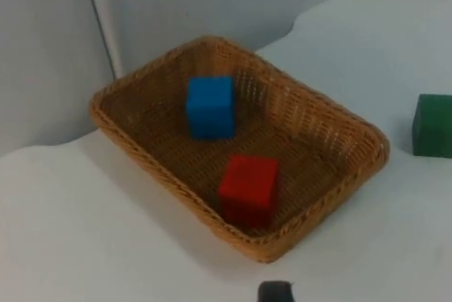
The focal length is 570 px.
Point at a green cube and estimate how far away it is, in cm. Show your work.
Pixel: (443, 120)
Opposite edges: (440, 156), (443, 96)
Span in pixels = sqrt((443 - 440)^2 + (156 - 96)^2) = 60 px
Physical span ≈ 6.5 cm
Distance = focal length * physical span / span in pixels = 570 * 6.5 / 60 = 61.8 cm
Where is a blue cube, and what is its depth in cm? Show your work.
Pixel: (210, 98)
Opposite edges: (210, 78), (210, 138)
Span in pixels = 138 - 78 = 60 px
Physical span ≈ 6.8 cm
Distance = focal length * physical span / span in pixels = 570 * 6.8 / 60 = 64.6 cm
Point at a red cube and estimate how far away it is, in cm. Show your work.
Pixel: (247, 190)
Opposite edges: (244, 225), (251, 156)
Span in pixels = sqrt((251 - 244)^2 + (225 - 156)^2) = 69 px
Physical span ≈ 6.8 cm
Distance = focal length * physical span / span in pixels = 570 * 6.8 / 69 = 56.2 cm
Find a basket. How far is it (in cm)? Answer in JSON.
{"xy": [329, 151], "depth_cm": 61.2}
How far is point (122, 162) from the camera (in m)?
0.65
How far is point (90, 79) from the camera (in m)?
0.68
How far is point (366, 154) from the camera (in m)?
0.57
